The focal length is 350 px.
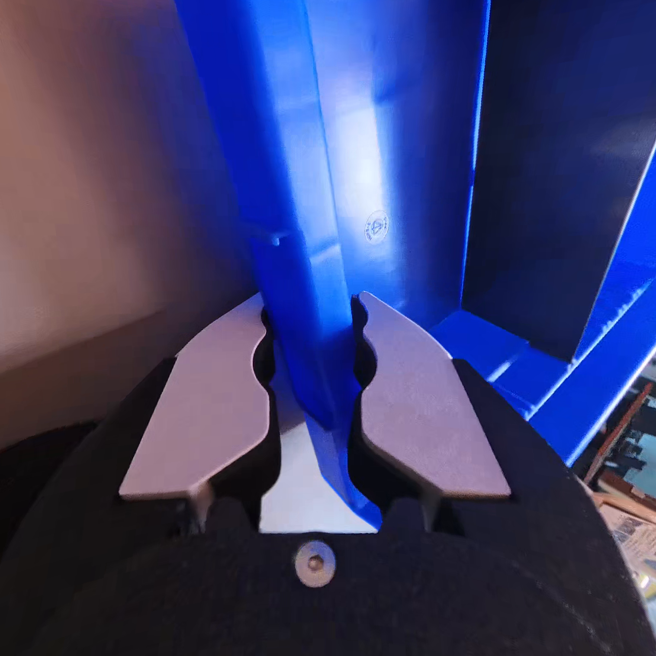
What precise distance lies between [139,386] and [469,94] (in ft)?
0.626

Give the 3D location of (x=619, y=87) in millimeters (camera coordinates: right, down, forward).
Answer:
(111, -92, 135)

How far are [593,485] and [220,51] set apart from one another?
4.315 metres

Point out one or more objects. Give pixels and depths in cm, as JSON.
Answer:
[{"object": "blue bin", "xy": [395, 84], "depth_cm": 13.8}, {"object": "dark divider", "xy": [574, 129], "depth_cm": 15.2}]

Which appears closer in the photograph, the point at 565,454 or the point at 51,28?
the point at 51,28

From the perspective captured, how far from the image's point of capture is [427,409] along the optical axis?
0.264ft

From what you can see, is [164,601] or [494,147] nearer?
[164,601]

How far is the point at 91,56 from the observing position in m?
0.082

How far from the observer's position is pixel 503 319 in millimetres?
220

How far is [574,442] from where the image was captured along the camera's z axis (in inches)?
6.93

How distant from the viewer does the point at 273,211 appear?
3.21 inches

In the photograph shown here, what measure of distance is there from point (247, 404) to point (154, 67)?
93mm

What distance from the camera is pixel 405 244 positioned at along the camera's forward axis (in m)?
0.183

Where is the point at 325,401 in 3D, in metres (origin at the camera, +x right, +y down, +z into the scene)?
(-0.001, 0.024, 0.117)

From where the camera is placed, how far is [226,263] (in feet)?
0.421

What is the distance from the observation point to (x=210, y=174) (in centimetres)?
11.1

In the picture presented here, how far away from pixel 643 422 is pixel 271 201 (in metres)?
4.084

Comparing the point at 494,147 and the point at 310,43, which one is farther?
the point at 494,147
